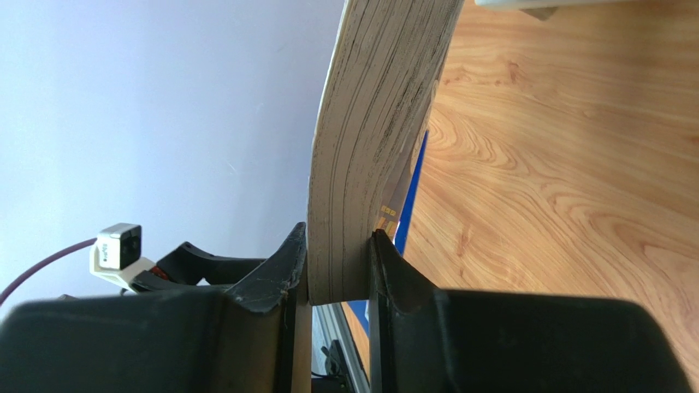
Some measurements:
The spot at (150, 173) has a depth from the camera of 66 cm.
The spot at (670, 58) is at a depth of 22 cm.
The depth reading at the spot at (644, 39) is 24 cm.
